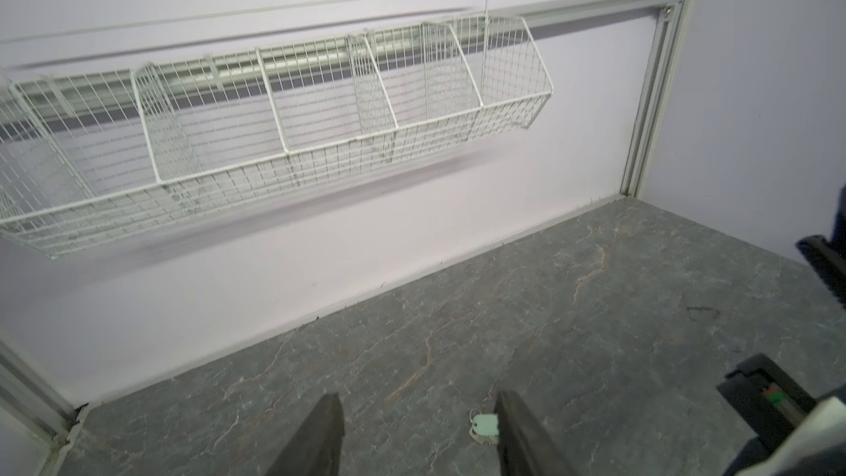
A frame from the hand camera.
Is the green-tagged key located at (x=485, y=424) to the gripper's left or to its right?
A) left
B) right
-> B)
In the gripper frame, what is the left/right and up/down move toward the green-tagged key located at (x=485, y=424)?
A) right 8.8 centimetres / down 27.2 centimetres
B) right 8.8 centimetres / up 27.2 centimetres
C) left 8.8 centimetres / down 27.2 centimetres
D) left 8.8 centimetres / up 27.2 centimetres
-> A)
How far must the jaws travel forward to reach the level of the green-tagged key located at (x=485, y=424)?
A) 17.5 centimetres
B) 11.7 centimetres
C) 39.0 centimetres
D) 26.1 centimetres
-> A)
